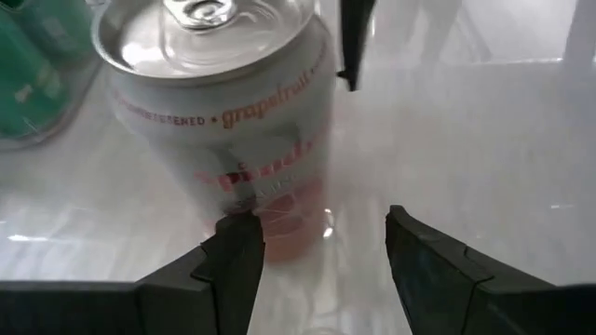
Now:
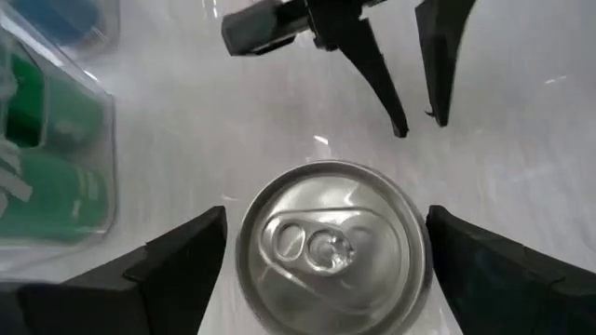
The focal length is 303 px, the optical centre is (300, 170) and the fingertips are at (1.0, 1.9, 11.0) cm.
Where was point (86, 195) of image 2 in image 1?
[41, 88]
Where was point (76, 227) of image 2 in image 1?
[19, 114]
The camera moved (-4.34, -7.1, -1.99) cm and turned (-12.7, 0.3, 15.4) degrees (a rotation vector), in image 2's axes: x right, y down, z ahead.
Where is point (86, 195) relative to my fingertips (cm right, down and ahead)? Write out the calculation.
In image 1: (41, 88)
Lens distortion: small
Corrected for the turn = (41, 88) rotated by (12.7, -0.3, -15.4) degrees = (-1, 91)
Disparity in y = 91 - 195 = -104 px
Pixels from centre = 91 - 170 = -79 px
Depth = (focal length * move down - pixels from centre * move ahead) / disparity = (303 * (-7.1) - (-79) * (-1.99)) / (-104) = (-2151.3 - 157.21) / (-104) = -2308.51 / (-104) = 22.2 cm
Right of the camera ≈ -15.9 cm
Down from the camera ≈ 1.9 cm
Offset = (right, down, depth) - fingertips = (-15.9, 1.9, 22.2) - (1.0, 1.9, 11.0) = (-16.9, 0.0, 11.2) cm
Between the fingers? no
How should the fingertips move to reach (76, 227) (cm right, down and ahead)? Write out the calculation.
In image 1: (19, 114)
Lens distortion: small
Corrected for the turn = (19, 114) rotated by (12.7, -0.3, -15.4) degrees = (-9, 124)
Disparity in y = 124 - 227 = -103 px
Pixels from centre = 124 - 170 = -46 px
Depth = (focal length * move down - pixels from centre * move ahead) / disparity = (303 * (-7.1) - (-46) * (-1.99)) / (-103) = (-2151.3 - 91.54) / (-103) = -2242.84 / (-103) = 21.8 cm
Right of the camera ≈ -16.3 cm
Down from the camera ≈ 4.2 cm
Offset = (right, down, depth) - fingertips = (-16.3, 4.2, 21.8) - (1.0, 1.9, 11.0) = (-17.3, 2.3, 10.8) cm
Between the fingers? no
